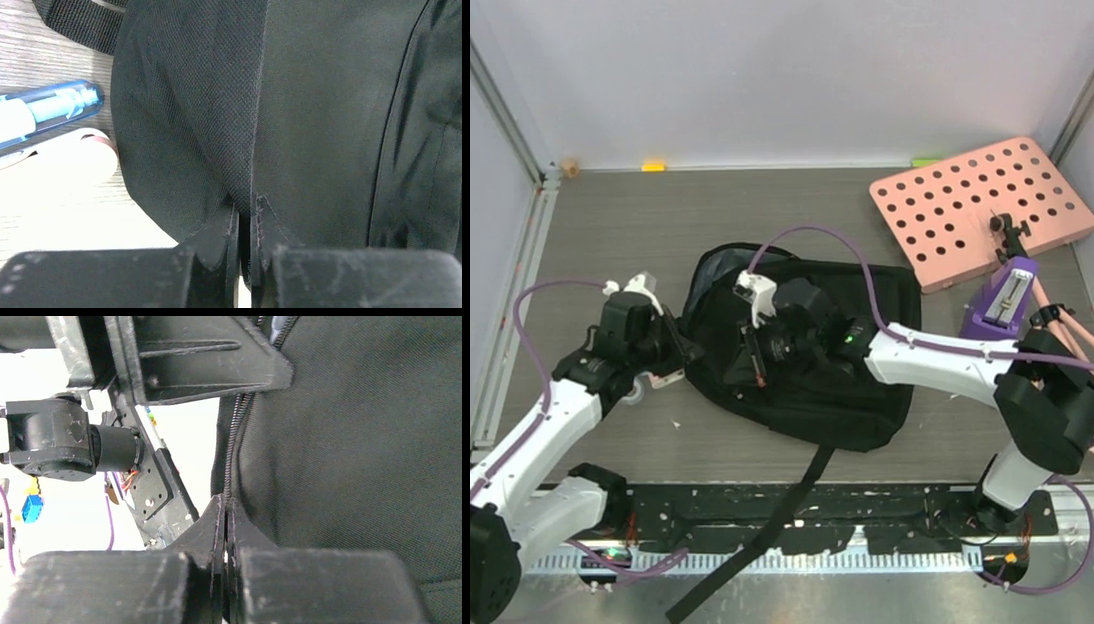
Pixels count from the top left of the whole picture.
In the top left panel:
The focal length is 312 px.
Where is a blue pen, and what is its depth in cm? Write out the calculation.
Location: (23, 116)
Endpoints: (13, 95), (25, 139)
Apparent span = √((25 - 13)² + (139 - 95)²) = 46 px
True span ≈ 2.4 cm
Distance from the camera = focal length × true span / apparent span = 312 × 2.4 / 46 = 16.3 cm
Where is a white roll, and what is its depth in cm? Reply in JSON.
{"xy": [52, 170], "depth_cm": 16.0}
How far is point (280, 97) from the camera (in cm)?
21.0
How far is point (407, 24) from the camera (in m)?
0.234
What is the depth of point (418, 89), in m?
0.239
